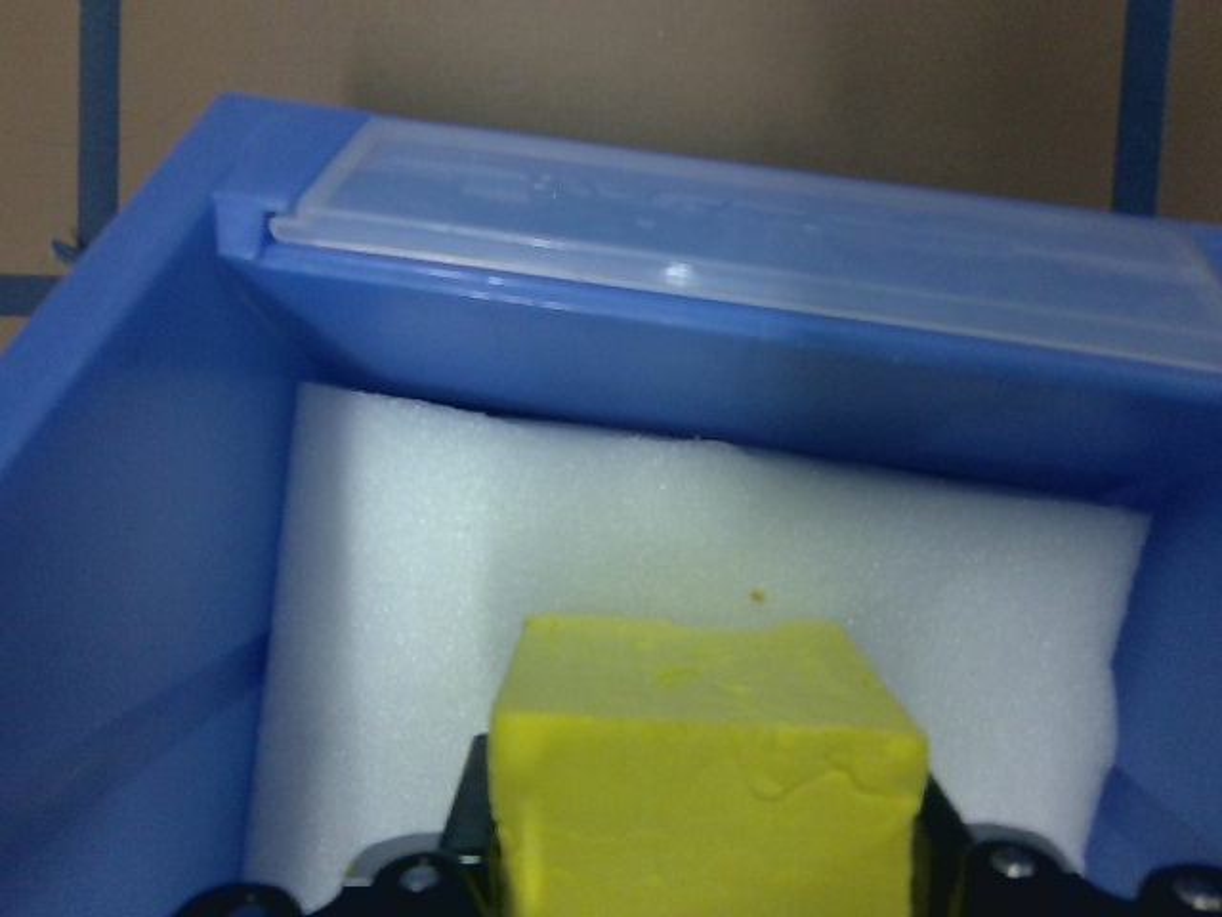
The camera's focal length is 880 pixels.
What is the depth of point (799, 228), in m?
0.151
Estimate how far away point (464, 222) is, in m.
0.146
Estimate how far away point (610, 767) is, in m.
0.121
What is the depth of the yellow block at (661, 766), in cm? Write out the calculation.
True size ~ 6.0 cm
Edges: (487, 766), (928, 766)
Size in pixels = 928 - 487 = 441 px
Distance from the camera = focal length * true size / size in pixels = 880 * 6.0 / 441 = 12.0 cm
